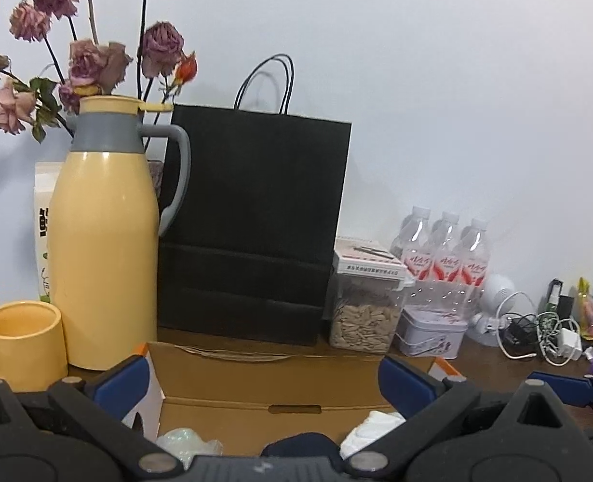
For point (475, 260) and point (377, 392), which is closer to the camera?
point (377, 392)

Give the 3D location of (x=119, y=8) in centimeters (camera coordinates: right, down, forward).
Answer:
(-31.2, -44.1, 50.8)

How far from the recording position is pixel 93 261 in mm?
338

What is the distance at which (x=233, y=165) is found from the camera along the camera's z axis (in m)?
0.489

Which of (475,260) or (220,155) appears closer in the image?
(220,155)

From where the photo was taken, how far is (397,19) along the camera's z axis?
0.557m

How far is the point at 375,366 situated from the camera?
372 mm

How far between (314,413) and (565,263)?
2.360ft

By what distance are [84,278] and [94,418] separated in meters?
0.325

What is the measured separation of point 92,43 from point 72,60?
0.109 ft

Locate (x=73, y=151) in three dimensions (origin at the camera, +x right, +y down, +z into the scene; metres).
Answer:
(-0.244, -0.105, 0.336)

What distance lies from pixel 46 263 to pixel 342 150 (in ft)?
1.440

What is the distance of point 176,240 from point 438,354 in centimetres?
44.8

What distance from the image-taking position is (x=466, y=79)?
589 millimetres

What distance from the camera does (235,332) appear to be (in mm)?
518

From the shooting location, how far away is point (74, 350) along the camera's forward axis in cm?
34.3

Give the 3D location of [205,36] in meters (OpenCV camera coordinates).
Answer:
(-0.149, -0.358, 0.540)

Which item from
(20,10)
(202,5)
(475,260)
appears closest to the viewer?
(20,10)

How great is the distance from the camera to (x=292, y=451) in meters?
0.252

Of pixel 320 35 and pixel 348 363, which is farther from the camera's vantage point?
pixel 320 35

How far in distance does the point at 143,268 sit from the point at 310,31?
1.565ft

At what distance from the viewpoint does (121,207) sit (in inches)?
13.75

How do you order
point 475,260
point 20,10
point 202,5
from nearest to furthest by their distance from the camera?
point 20,10 < point 202,5 < point 475,260
